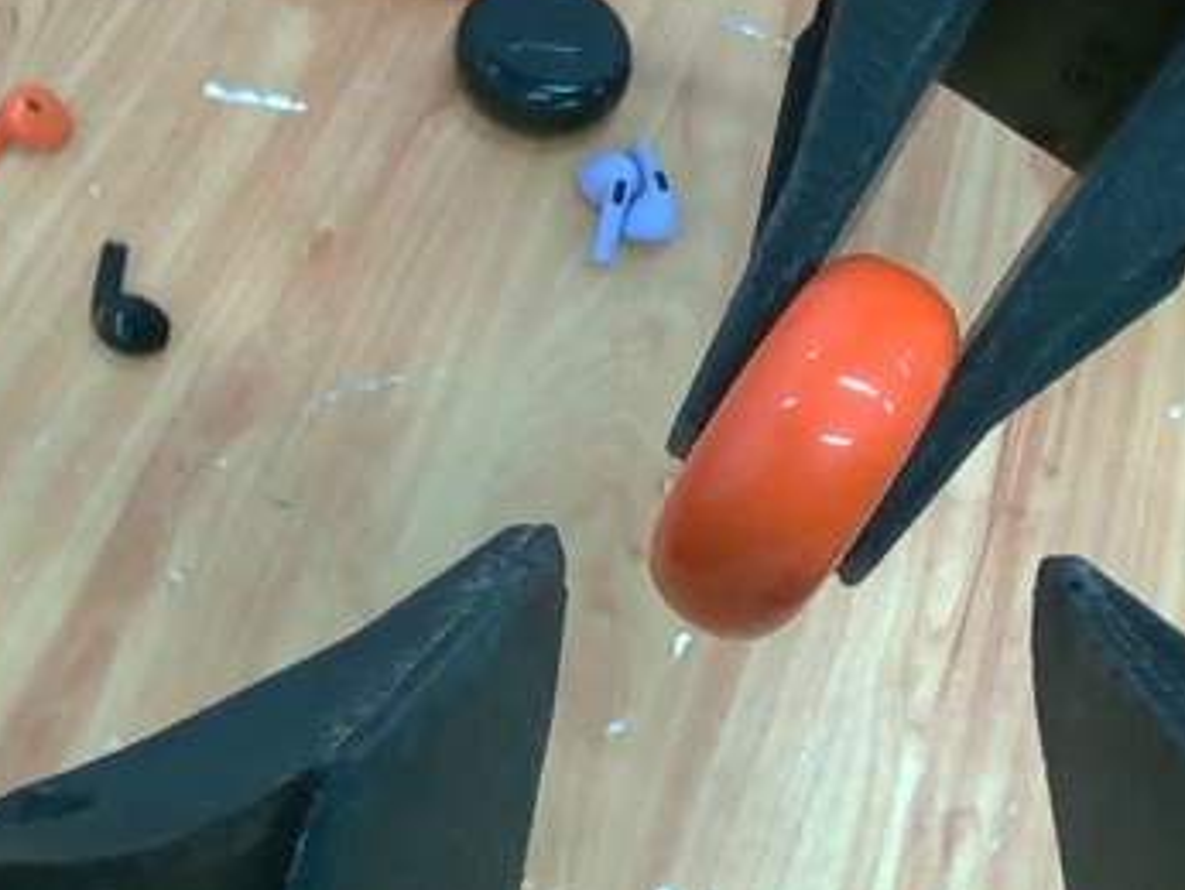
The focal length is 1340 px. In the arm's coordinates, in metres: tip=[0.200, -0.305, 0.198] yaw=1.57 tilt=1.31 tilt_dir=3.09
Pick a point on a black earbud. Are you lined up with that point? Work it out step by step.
Black earbud: at (131, 323)
Going straight down, the gripper lands at: (786, 572)
Offset right in the image ≈ -0.130 m
Offset up in the image ≈ 0.102 m
Image right, in the arm's axes = (cos(yaw), sin(yaw)) = (cos(1.57), sin(1.57)) = (0.001, 1.000)
Image up, in the arm's axes = (-sin(yaw), cos(yaw)) = (-1.000, 0.001)
Move = offset right · image right + offset up · image up = -0.130 · (0.001, 1.000) + 0.102 · (-1.000, 0.001) = (-0.102, -0.130) m
New position = tip + move = (0.200, -0.305) + (-0.102, -0.130) = (0.098, -0.435) m
Length of the move = √((-0.102)² + (-0.130)²) = 0.165 m
Lined up (within 0.02 m)? 0.165 ≥ 0.02, so no
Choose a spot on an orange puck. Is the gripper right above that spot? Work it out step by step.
Orange puck: at (792, 467)
Going straight down, the gripper lands at: (786, 572)
Offset right in the image ≈ -0.001 m
Offset up in the image ≈ 0.010 m
Image right, in the arm's axes = (cos(yaw), sin(yaw)) = (cos(1.57), sin(1.57)) = (0.001, 1.000)
Image up, in the arm's axes = (-sin(yaw), cos(yaw)) = (-1.000, 0.001)
Move = offset right · image right + offset up · image up = -0.001 · (0.001, 1.000) + 0.010 · (-1.000, 0.001) = (-0.010, -0.001) m
New position = tip + move = (0.200, -0.305) + (-0.010, -0.001) = (0.190, -0.306) m
Length of the move = √((-0.010)² + (-0.001)²) = 0.010 m
Lined up (within 0.02 m)? 0.010 < 0.02, so yes
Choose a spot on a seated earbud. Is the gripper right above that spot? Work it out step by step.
Seated earbud: at (611, 186)
Going straight down, the gripper lands at: (786, 572)
Offset right in the image ≈ -0.019 m
Offset up in the image ≈ 0.159 m
Image right, in the arm's axes = (cos(yaw), sin(yaw)) = (cos(1.57), sin(1.57)) = (0.001, 1.000)
Image up, in the arm's axes = (-sin(yaw), cos(yaw)) = (-1.000, 0.001)
Move = offset right · image right + offset up · image up = -0.019 · (0.001, 1.000) + 0.159 · (-1.000, 0.001) = (-0.159, -0.019) m
New position = tip + move = (0.200, -0.305) + (-0.159, -0.019) = (0.041, -0.324) m
Length of the move = √((-0.159)² + (-0.019)²) = 0.160 m
Lined up (within 0.02 m)? 0.160 ≥ 0.02, so no
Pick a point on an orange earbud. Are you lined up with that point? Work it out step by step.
Orange earbud: at (32, 118)
Going straight down, the gripper lands at: (786, 572)
Offset right in the image ≈ -0.165 m
Offset up in the image ≈ 0.154 m
Image right, in the arm's axes = (cos(yaw), sin(yaw)) = (cos(1.57), sin(1.57)) = (0.001, 1.000)
Image up, in the arm's axes = (-sin(yaw), cos(yaw)) = (-1.000, 0.001)
Move = offset right · image right + offset up · image up = -0.165 · (0.001, 1.000) + 0.154 · (-1.000, 0.001) = (-0.154, -0.165) m
New position = tip + move = (0.200, -0.305) + (-0.154, -0.165) = (0.046, -0.470) m
Length of the move = √((-0.154)² + (-0.165)²) = 0.226 m
Lined up (within 0.02 m)? 0.226 ≥ 0.02, so no
